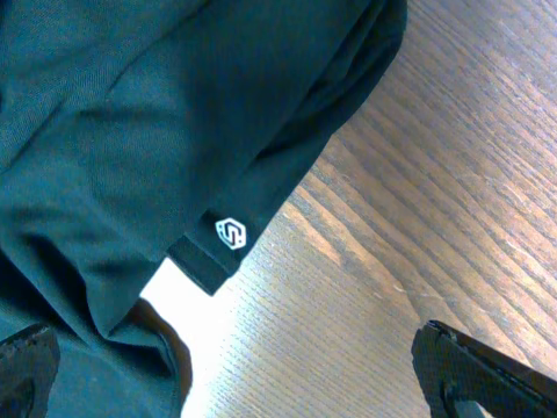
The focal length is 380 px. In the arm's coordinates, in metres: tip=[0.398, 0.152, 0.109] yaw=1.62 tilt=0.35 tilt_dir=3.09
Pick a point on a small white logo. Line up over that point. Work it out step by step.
Small white logo: pixel (230, 230)
Where the gripper would land: (228, 250)
Error right in the picture ≈ 0.001 m
Error up in the picture ≈ 0.010 m
Picture right, in the arm's axes = (cos(yaw), sin(yaw)) = (cos(1.62), sin(1.62)) = (-0.049, 0.999)
Picture up, in the arm's axes = (-sin(yaw), cos(yaw)) = (-0.999, -0.049)
Move = error right × picture right + error up × picture up = 0.001 × (-0.049, 0.999) + 0.010 × (-0.999, -0.049) = (-0.010, 0.001) m
New position = tip + move = (0.398, 0.152) + (-0.010, 0.001) = (0.388, 0.153) m
Distance to move = √((-0.010)² + 0.001²) = 0.010 m
Lined up before the move (within 0.02 m)? 0.010 < 0.02, so yes
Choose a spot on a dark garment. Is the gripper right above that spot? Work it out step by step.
Dark garment: pixel (86, 127)
Where the gripper would land: (228, 250)
Error right in the picture ≈ -0.068 m
Error up in the picture ≈ 0.062 m
Picture right, in the arm's axes = (cos(yaw), sin(yaw)) = (cos(1.62), sin(1.62)) = (-0.049, 0.999)
Picture up, in the arm's axes = (-sin(yaw), cos(yaw)) = (-0.999, -0.049)
Move = error right × picture right + error up × picture up = -0.068 × (-0.049, 0.999) + 0.062 × (-0.999, -0.049) = (-0.059, -0.071) m
New position = tip + move = (0.398, 0.152) + (-0.059, -0.071) = (0.339, 0.081) m
Distance to move = √((-0.059)² + (-0.071)²) = 0.092 m
Lined up (within 0.02 m)? 0.092 ≥ 0.02, so no
